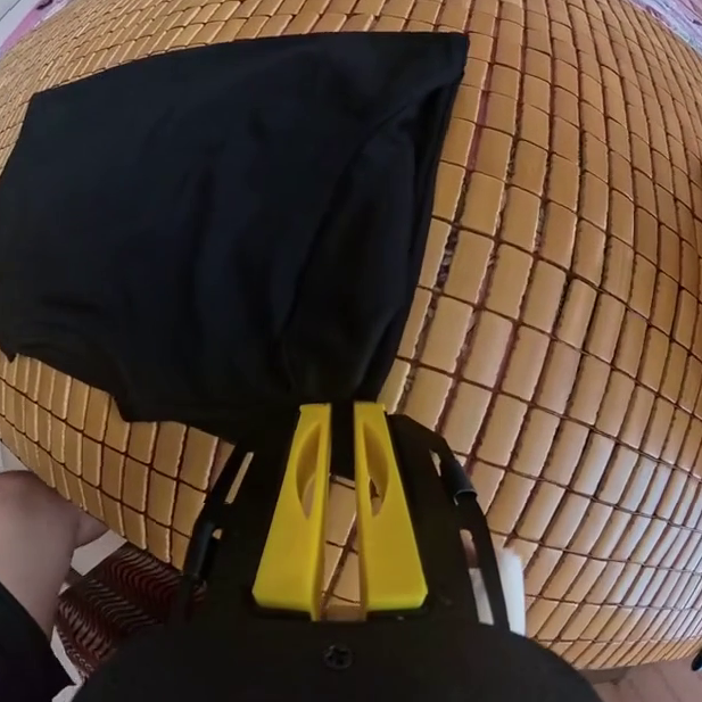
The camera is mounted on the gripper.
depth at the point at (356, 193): 20.5 cm
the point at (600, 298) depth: 19.2 cm
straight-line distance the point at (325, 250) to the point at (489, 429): 16.0 cm
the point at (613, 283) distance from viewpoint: 19.2 cm
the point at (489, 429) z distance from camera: 19.7 cm
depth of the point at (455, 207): 20.4 cm
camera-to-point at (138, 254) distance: 22.0 cm
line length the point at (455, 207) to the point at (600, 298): 12.3 cm
